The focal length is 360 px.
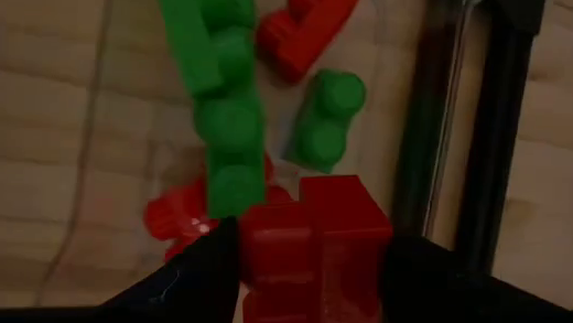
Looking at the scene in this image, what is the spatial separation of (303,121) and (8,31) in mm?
195

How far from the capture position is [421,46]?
10.49 inches

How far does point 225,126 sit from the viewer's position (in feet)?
0.570

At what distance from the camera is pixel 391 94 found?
0.865 feet

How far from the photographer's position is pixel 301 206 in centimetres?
10.1

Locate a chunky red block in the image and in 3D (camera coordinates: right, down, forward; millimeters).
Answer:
(314, 260), at (7, 25, 91)

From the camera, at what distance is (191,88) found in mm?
178

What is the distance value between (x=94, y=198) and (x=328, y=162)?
15.4 centimetres

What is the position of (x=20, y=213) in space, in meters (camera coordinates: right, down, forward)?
(-0.172, 0.033, 0.222)

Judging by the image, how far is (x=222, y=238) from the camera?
0.289 feet

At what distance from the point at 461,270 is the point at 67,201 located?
236mm

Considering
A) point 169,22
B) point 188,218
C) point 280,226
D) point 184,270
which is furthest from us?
point 188,218

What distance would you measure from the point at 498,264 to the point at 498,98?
0.413 ft

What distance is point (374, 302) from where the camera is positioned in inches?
3.71

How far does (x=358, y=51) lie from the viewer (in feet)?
0.850

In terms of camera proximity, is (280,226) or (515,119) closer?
(280,226)

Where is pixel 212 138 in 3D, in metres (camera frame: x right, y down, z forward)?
(-0.037, -0.011, 0.176)

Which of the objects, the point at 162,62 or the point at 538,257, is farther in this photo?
the point at 538,257
